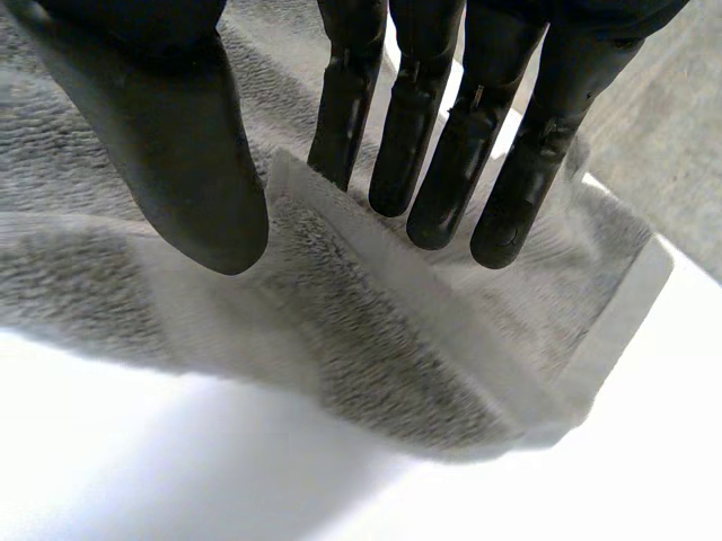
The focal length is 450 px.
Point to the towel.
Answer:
(227, 293)

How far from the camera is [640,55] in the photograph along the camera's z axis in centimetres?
53.0

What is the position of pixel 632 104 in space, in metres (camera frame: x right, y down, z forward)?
(0.339, -0.200, 0.542)

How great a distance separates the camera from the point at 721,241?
49.3 centimetres

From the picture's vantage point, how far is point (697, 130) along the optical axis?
0.498 metres

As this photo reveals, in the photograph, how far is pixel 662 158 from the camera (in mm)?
525

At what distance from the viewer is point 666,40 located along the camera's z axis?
0.510 m

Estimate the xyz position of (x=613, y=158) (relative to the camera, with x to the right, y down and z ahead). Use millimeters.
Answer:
(328, -139, 564)

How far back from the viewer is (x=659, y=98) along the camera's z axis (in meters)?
0.521

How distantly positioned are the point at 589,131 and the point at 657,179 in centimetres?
10.5

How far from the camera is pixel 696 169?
0.503 meters

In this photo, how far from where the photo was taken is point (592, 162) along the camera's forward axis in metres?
0.583

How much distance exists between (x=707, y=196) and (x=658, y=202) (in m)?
0.048
